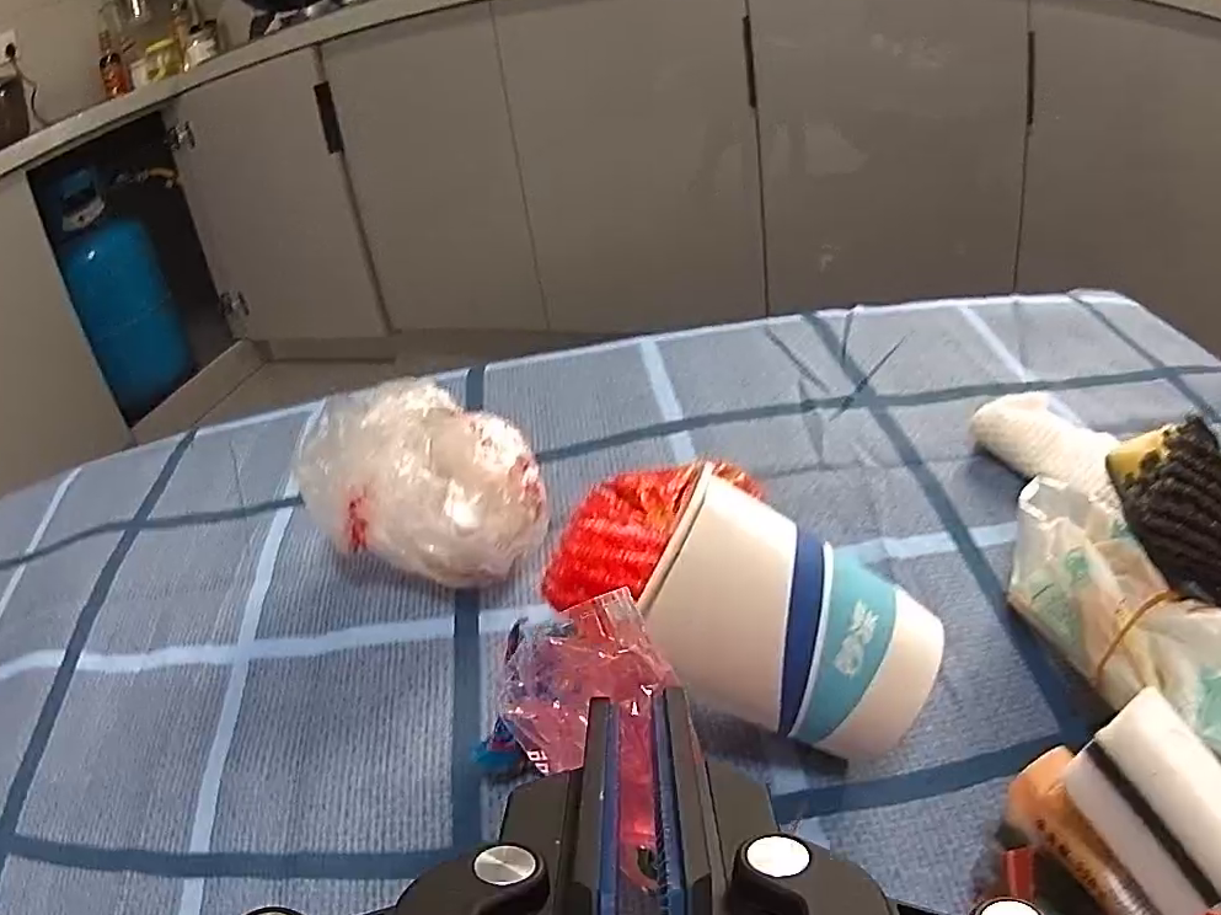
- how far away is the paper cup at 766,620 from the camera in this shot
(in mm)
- Roughly 199 millimetres.
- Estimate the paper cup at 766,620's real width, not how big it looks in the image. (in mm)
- Probably around 54 millimetres.
